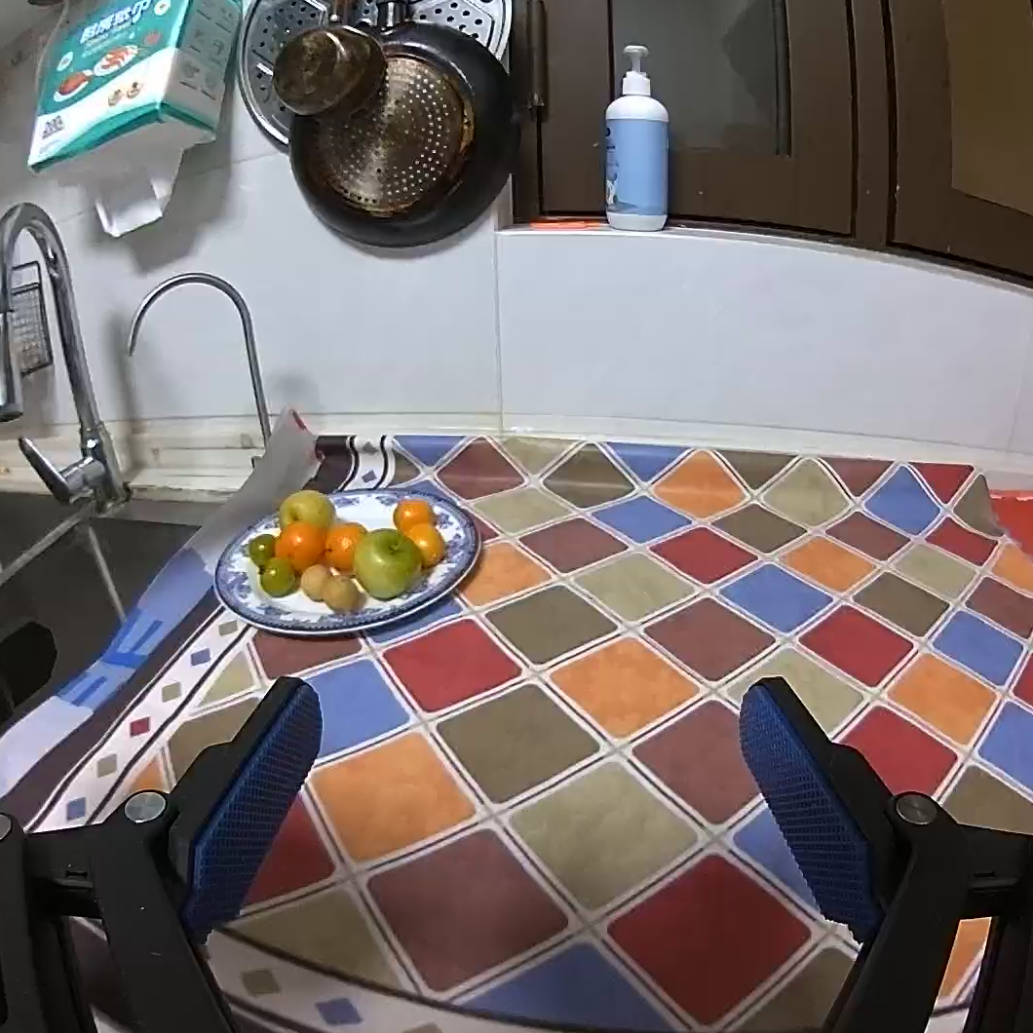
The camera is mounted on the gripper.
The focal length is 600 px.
What's the minimum gripper opening that fits around the green apple seen at (388, 561), in cm? Return JSON.

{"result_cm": 4.8}

Using depth, how far is the green apple seen at (388, 561) from the orange seen at (345, 534), in cm? Return JSON.

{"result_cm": 5.6}

